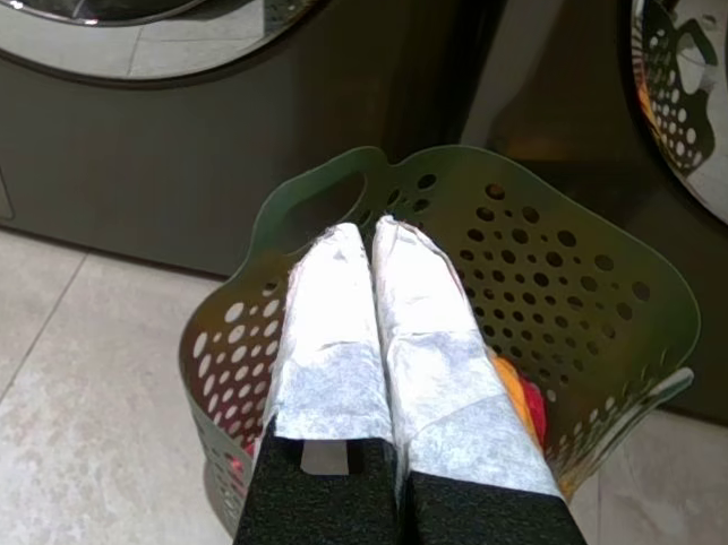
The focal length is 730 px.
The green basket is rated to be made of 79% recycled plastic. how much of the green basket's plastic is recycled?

79% recycled

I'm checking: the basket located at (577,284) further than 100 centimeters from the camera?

No.

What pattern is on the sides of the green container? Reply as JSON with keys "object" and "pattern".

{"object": "green container", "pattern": "round and oval holes of mixed sizes"}

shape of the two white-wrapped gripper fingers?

long, tapering to narrow tips

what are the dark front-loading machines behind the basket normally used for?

They're normally used for washing or drying laundry.

